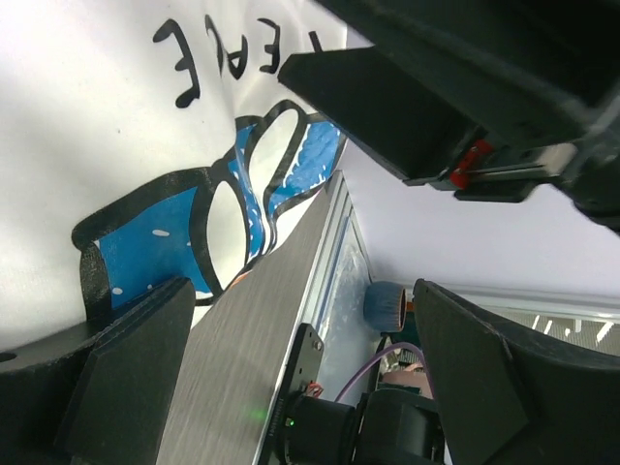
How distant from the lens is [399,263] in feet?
2.184

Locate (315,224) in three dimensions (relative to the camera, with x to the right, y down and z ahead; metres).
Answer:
(0.005, -0.012, 0.436)

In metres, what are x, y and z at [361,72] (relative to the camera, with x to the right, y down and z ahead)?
(0.023, -0.073, 0.169)

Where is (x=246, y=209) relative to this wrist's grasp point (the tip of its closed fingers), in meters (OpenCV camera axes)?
(-0.025, -0.029, 0.020)

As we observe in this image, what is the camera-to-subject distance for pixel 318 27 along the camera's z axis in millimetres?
204

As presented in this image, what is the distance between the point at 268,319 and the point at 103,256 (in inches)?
9.64

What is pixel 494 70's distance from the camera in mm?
67

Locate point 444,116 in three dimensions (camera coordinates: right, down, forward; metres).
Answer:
(0.061, -0.054, 0.172)

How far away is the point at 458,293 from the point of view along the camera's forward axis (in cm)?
66.6

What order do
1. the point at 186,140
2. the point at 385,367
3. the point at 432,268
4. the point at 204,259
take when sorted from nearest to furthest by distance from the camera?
1. the point at 186,140
2. the point at 204,259
3. the point at 432,268
4. the point at 385,367

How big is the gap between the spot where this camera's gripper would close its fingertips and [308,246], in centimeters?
27.1

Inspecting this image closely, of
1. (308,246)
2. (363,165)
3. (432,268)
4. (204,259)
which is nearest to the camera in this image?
(204,259)

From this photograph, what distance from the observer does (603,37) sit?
0.229ft

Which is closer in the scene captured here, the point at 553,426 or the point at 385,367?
the point at 553,426

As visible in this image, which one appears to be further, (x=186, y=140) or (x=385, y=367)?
(x=385, y=367)

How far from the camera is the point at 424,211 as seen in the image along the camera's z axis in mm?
544

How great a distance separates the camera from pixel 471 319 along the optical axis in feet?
0.316

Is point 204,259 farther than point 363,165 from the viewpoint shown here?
No

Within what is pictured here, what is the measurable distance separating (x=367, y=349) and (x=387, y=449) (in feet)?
1.278

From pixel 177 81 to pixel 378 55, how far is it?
92 mm

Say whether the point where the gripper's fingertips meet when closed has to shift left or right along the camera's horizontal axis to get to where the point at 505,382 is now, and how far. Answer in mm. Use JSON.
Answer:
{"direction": "right", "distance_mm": 45}

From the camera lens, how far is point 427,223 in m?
0.562

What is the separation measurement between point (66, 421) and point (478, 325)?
9.0 centimetres

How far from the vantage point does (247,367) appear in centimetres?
31.2

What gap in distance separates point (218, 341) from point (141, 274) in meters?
0.162

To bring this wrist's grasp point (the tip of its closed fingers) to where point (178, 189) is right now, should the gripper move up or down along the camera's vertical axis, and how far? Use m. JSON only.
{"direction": "up", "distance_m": 0.034}

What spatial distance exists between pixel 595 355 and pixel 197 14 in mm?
149
